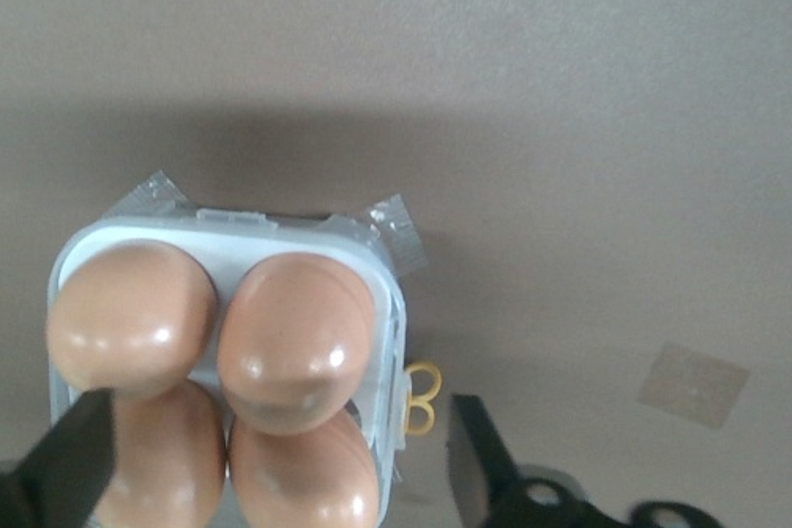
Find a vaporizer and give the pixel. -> not found
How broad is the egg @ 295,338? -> roughly 0.038 m
